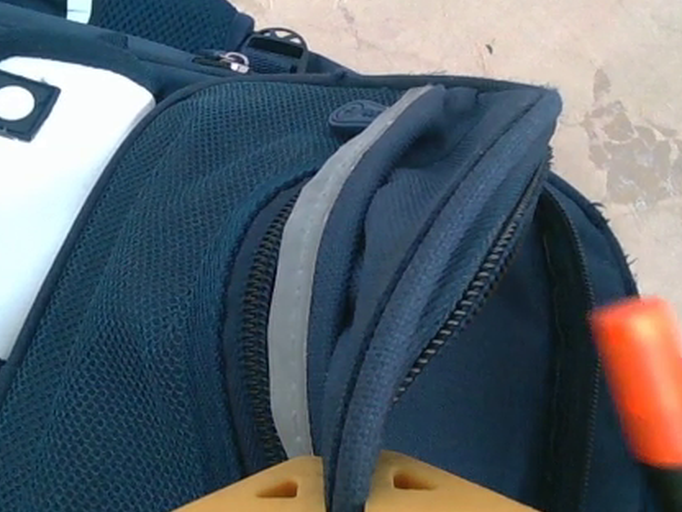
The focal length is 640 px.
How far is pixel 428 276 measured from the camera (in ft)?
0.26

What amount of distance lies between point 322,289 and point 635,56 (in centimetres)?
46.6

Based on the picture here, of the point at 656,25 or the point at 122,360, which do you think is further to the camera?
the point at 656,25

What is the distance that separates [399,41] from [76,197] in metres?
0.28

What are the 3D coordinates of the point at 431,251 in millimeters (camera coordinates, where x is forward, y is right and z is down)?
(81, 11, -1)

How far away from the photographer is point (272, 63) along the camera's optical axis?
0.28 m

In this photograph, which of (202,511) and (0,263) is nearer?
(202,511)

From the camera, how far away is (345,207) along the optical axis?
10.1 cm

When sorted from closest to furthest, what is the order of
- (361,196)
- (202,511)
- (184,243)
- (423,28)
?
(202,511) < (361,196) < (184,243) < (423,28)

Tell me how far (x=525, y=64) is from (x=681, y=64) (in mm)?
143

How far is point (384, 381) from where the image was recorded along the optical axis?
7.4 centimetres

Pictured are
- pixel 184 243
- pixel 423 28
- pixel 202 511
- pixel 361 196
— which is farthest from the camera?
pixel 423 28

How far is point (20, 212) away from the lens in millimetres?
185

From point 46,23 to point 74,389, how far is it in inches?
5.65

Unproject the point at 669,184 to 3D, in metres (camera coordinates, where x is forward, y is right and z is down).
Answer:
(0.424, 0.217, -0.047)

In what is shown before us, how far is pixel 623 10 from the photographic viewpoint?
0.50m

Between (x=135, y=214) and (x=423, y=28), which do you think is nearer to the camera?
(x=135, y=214)

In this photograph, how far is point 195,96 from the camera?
192mm

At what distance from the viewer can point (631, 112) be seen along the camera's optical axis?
0.45 metres

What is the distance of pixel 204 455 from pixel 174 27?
0.21 metres

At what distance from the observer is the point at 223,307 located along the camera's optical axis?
0.430 ft

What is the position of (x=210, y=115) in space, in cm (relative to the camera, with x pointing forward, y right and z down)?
(18.6, -3.8, -4.1)

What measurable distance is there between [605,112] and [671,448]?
371 millimetres
